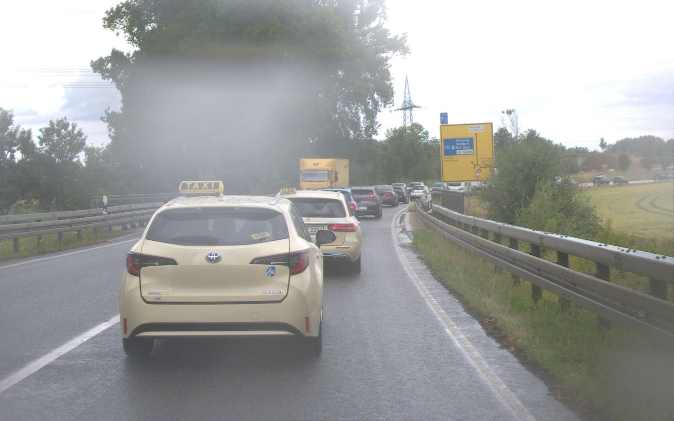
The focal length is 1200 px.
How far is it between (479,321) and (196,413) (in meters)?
6.05

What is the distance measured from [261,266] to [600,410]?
9.82ft

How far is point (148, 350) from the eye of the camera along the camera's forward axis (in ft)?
33.2

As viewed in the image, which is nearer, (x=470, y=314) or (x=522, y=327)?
(x=522, y=327)

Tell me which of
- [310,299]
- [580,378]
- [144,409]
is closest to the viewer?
[144,409]

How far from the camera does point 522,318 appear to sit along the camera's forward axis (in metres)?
13.3

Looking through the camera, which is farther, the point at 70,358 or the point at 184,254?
the point at 70,358

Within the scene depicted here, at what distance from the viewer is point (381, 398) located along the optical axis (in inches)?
342

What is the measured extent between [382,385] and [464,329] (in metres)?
3.92

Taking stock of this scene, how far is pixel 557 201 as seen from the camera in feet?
99.8

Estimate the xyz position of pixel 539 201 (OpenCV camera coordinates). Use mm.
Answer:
(5645, -127, 33198)

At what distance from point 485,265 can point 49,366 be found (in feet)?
38.1

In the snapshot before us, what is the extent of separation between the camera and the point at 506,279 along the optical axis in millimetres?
16923

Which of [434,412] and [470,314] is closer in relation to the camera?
[434,412]

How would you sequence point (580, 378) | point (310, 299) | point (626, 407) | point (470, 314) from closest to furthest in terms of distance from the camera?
point (626, 407)
point (580, 378)
point (310, 299)
point (470, 314)

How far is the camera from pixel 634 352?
10.0 metres

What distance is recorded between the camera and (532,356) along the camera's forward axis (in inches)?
418

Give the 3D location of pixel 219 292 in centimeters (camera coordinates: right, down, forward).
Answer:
(-93, 69, 969)

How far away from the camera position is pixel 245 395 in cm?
907

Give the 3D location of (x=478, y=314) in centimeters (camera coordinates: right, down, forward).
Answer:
(173, 129, 1444)

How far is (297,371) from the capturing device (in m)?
10.1

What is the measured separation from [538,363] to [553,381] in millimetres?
669

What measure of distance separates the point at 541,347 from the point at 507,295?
15.9ft
